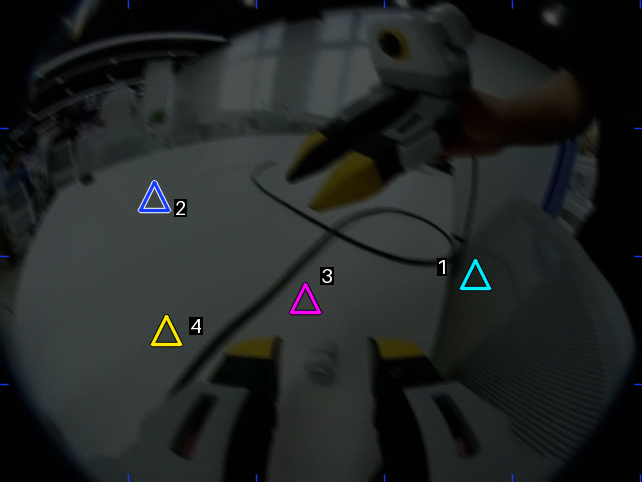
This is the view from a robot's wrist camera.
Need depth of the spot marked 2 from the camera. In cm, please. 35.3
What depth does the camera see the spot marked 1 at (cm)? 27.9
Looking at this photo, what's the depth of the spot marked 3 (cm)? 21.5
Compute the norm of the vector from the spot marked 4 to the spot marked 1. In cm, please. 41.6
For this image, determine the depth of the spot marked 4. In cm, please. 14.3
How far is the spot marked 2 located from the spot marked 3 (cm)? 41.4
